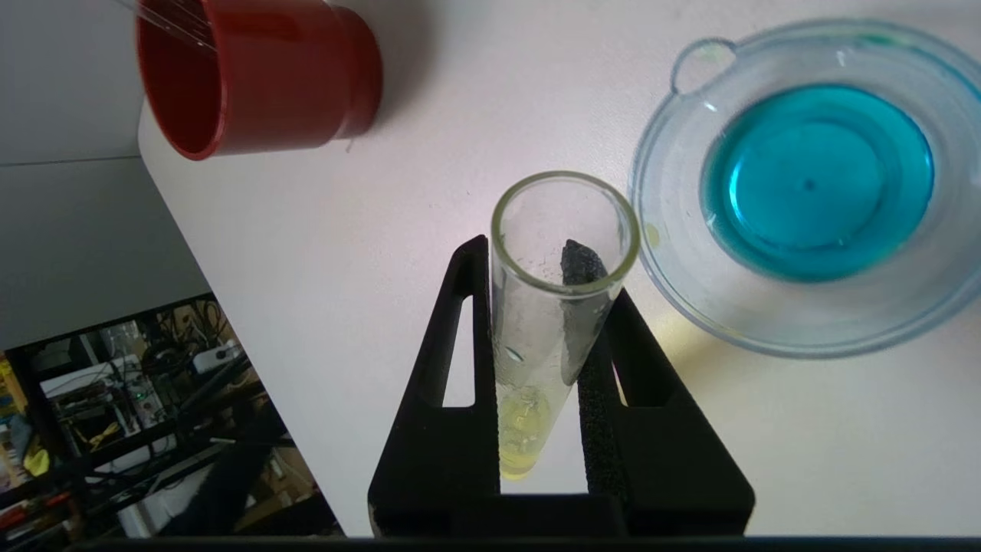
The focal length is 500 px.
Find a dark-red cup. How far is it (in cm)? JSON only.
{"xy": [277, 93], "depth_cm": 21.5}
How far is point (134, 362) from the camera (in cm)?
260.8
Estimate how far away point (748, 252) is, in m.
0.178
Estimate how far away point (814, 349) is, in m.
0.169
